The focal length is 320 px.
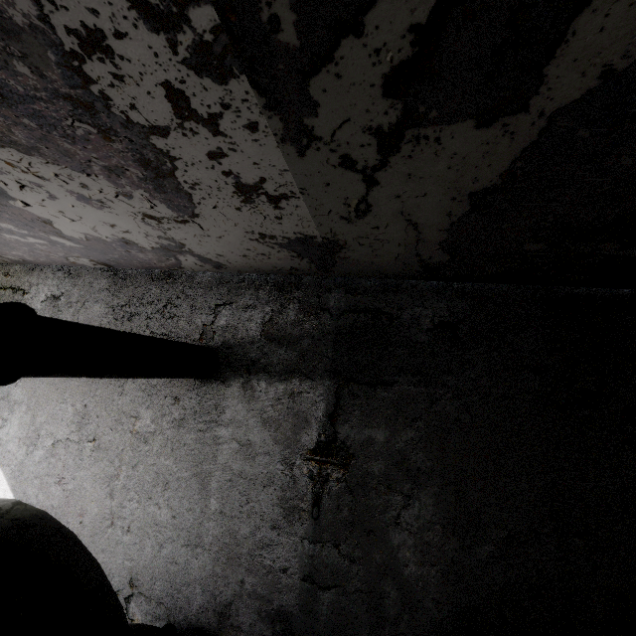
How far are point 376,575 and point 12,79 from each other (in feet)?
21.6

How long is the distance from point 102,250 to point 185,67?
15.8 ft

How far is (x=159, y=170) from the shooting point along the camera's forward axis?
9.78ft

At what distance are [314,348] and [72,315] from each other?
5296 millimetres

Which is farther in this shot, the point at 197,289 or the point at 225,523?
the point at 197,289

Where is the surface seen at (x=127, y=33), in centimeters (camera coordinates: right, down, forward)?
(-104, -155, 173)

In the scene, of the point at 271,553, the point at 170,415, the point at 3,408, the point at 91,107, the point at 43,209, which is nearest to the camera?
the point at 91,107

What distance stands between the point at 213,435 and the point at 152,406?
1351 millimetres

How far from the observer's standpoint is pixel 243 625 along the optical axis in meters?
4.87

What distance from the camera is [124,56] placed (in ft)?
6.13

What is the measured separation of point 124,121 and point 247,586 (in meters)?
6.24

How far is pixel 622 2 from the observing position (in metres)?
1.36

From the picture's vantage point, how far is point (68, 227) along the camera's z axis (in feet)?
15.3

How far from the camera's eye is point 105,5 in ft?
5.26

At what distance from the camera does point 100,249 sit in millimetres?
5582

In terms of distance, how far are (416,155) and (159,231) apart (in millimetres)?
3589

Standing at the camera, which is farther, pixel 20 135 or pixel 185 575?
pixel 185 575

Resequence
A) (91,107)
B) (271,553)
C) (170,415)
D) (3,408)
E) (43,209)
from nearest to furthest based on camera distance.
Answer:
1. (91,107)
2. (43,209)
3. (271,553)
4. (170,415)
5. (3,408)

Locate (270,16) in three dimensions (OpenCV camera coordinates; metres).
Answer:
(-0.23, -1.49, 1.57)

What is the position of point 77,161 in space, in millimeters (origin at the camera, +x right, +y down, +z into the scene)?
(-2265, -1471, 2988)

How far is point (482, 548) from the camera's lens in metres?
4.42

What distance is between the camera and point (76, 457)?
238 inches

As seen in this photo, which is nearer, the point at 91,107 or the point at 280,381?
the point at 91,107
